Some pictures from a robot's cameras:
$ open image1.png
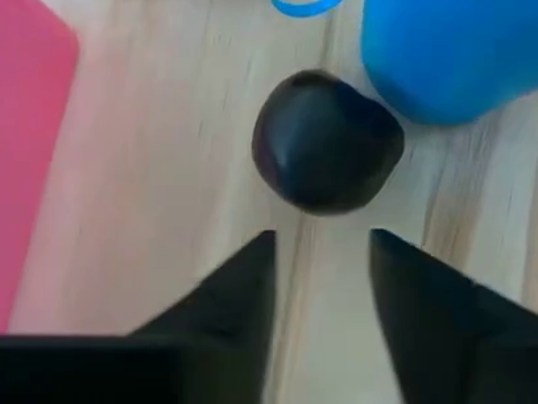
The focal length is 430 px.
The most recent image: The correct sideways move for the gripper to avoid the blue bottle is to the left.
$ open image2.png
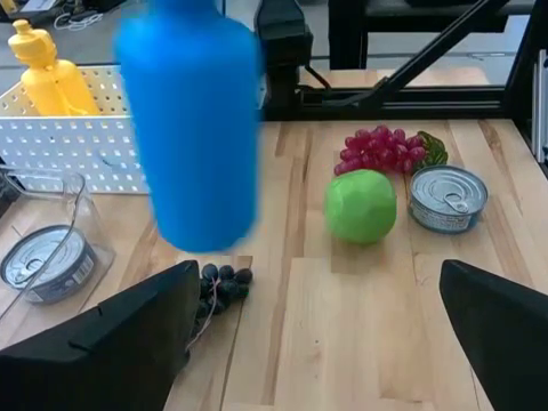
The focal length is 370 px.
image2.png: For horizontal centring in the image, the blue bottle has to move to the right.
